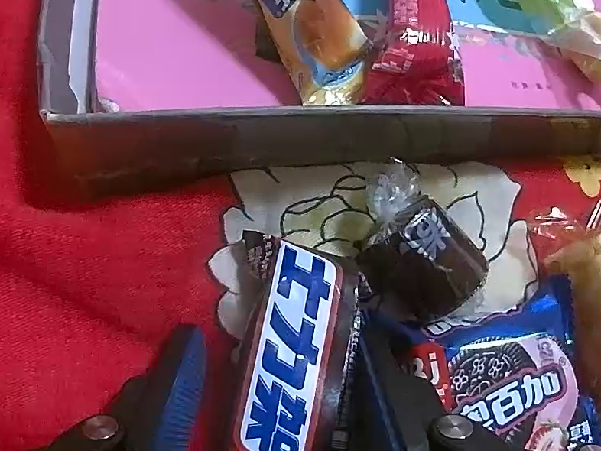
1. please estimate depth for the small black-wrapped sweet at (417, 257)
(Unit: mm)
115 mm
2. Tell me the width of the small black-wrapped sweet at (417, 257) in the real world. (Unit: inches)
1.5 in
